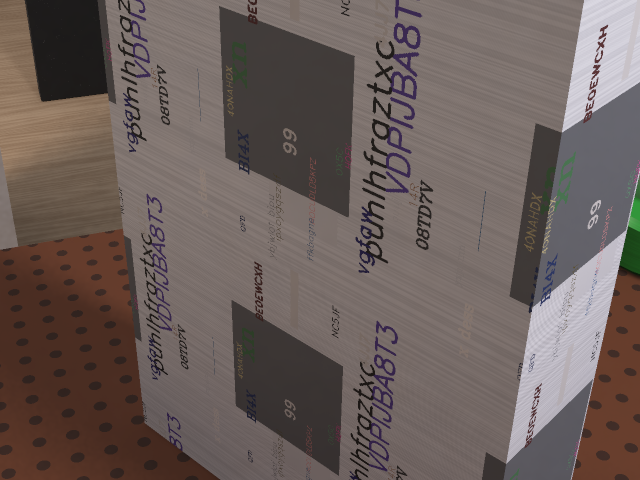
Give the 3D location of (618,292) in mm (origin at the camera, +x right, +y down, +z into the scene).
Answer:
(170, 30, 570)

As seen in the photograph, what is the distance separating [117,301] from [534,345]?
31.7 centimetres

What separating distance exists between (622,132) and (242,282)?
0.153m

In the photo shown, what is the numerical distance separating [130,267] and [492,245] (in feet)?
0.634

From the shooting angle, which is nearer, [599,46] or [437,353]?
[599,46]

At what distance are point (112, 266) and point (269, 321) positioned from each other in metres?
0.237

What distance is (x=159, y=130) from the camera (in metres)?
0.368

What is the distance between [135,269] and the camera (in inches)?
16.61

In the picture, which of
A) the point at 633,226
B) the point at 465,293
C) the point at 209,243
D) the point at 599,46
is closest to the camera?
the point at 599,46

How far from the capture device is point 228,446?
0.430 metres

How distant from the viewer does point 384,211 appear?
0.997ft

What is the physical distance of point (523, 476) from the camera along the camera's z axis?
331mm

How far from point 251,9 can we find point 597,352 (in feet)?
0.529

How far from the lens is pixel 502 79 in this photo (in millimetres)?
254

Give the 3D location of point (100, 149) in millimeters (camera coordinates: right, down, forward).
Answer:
(-479, -197, 2190)

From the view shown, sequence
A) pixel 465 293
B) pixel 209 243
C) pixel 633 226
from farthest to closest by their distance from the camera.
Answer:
pixel 633 226, pixel 209 243, pixel 465 293

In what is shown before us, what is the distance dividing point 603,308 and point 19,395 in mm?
296

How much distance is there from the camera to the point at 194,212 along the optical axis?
374 mm

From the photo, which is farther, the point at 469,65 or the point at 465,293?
the point at 465,293

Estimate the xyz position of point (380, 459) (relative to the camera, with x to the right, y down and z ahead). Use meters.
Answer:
(0.022, 0.078, 0.358)

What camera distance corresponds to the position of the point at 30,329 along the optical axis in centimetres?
53.4

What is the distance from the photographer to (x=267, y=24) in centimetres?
30.5
